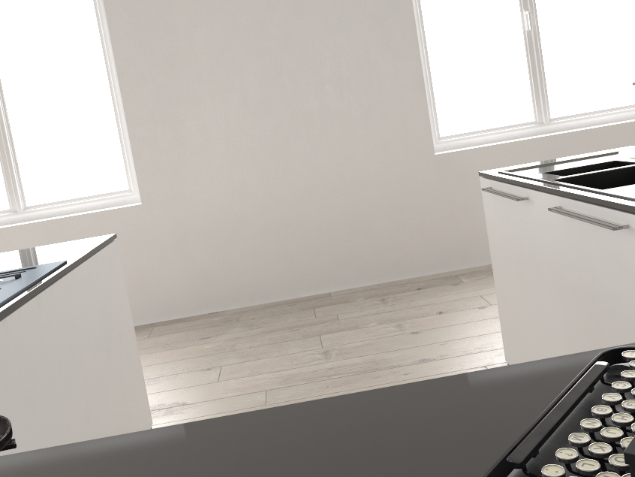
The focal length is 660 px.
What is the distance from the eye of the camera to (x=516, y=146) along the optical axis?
462 cm

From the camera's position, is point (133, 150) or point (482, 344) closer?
point (482, 344)

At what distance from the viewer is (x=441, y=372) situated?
3.03 m

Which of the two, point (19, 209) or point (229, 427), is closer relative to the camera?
point (229, 427)

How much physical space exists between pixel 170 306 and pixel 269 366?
1.44 meters

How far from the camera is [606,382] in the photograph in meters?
0.66

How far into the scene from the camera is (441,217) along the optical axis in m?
4.67

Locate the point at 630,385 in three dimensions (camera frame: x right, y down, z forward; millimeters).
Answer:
(281, 131, 615)

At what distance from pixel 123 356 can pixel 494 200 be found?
4.89 ft

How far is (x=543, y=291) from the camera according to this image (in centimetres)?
219

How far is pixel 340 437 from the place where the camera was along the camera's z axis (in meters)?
0.67

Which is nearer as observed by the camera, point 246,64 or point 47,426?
point 47,426

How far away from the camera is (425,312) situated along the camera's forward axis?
12.8 feet

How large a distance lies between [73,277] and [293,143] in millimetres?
2669

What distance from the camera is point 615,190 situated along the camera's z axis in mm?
1796

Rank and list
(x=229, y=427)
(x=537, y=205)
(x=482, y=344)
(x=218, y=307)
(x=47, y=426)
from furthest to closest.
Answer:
(x=218, y=307), (x=482, y=344), (x=537, y=205), (x=47, y=426), (x=229, y=427)

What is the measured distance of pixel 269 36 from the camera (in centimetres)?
438

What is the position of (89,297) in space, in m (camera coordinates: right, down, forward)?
(-0.74, 0.19, 2.16)

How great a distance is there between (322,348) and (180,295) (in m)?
1.46

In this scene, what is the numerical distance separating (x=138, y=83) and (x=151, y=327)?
5.42ft

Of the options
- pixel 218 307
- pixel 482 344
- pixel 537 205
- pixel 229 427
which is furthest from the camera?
pixel 218 307

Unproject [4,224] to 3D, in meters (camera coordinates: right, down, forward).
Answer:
(-2.22, -0.10, 4.66)

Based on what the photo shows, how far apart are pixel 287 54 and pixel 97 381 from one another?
2896mm
